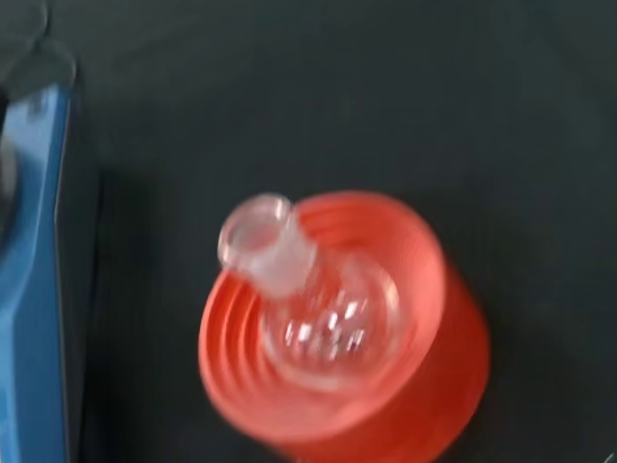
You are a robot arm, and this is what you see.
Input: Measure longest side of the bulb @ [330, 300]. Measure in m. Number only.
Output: 0.070
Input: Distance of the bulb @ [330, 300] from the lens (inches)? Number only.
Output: 10.5
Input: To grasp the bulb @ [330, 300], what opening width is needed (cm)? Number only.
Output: 4.3
